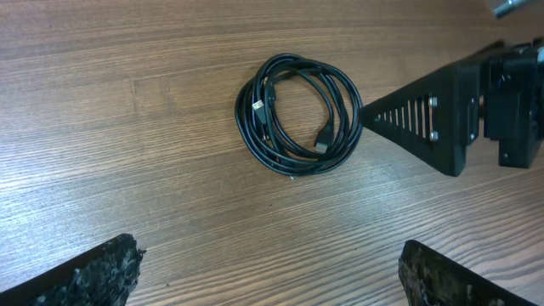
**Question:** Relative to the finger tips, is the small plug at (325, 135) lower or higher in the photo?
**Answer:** Higher.

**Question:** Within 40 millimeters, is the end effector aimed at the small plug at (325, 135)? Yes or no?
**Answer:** No.

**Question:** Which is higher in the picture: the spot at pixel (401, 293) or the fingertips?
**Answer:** The fingertips.

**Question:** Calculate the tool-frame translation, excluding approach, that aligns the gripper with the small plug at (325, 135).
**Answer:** Right: 6.7 centimeters / down: 5.9 centimeters.

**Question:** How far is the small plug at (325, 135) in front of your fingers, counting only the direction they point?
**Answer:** 24.8 centimeters.

